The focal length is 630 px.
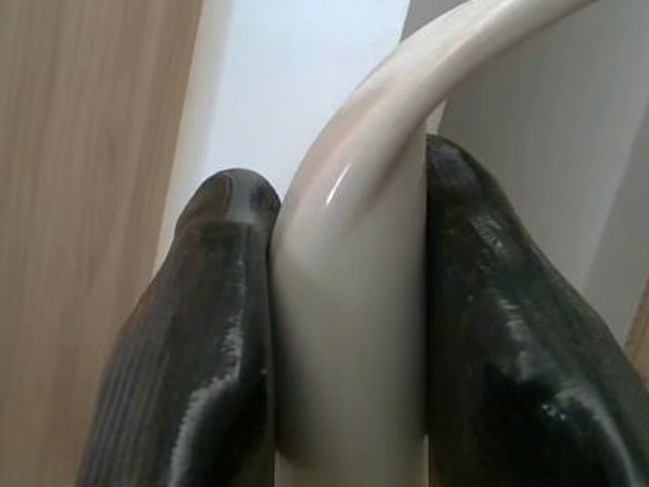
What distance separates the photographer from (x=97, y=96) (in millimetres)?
1003

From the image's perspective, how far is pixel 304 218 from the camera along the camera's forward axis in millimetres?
71

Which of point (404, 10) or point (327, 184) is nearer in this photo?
point (327, 184)

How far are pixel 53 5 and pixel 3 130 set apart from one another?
0.684 ft

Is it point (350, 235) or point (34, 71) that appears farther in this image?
point (34, 71)

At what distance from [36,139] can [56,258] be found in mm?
215

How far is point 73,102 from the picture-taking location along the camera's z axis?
3.213ft

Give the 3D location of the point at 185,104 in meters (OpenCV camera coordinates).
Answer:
(-0.258, -0.260, 1.126)

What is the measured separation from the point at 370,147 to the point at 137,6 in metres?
1.05

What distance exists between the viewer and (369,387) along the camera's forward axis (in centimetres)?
7.4

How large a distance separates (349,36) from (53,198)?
21.82 inches

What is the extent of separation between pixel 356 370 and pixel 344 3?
89.3cm

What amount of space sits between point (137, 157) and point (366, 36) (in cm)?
47.3

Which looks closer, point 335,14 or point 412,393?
point 412,393

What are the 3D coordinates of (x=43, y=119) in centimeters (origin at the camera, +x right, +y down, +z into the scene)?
(-45.1, -20.0, 95.6)

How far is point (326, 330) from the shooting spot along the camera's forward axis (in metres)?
0.07

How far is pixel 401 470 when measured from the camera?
0.08 metres

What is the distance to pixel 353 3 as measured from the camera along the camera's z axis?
880 mm

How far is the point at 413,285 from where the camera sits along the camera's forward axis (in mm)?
73

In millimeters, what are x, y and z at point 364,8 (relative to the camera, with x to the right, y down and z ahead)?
(56, -334, 871)

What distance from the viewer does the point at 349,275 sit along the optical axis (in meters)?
0.07
